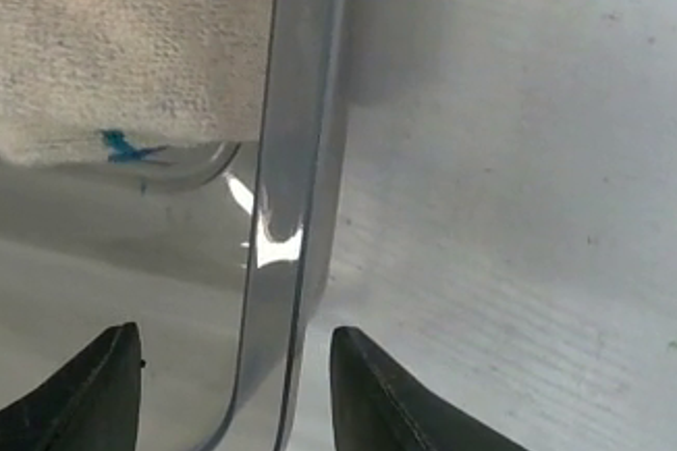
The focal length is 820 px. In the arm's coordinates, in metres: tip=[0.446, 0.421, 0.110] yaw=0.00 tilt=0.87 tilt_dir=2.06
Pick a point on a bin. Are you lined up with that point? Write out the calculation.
Bin: at (279, 150)
Going straight down, the gripper lands at: (261, 333)
Gap right in the image ≈ 0.003 m
Gap up in the image ≈ 0.035 m
Image right, in the arm's axes = (cos(yaw), sin(yaw)) = (cos(0.00), sin(0.00)) = (1.000, 0.000)
Image up, in the arm's axes = (-sin(yaw), cos(yaw)) = (0.000, 1.000)
Move = gap right * image right + gap up * image up = 0.003 * (1.000, 0.000) + 0.035 * (0.000, 1.000) = (0.003, 0.035) m
Target = tip + move = (0.446, 0.421) + (0.003, 0.035) = (0.449, 0.456) m
Length of the move = sqrt(0.003^2 + 0.035^2) = 0.035 m
Lined up (within 0.02 m)? 0.035 >= 0.02, so no
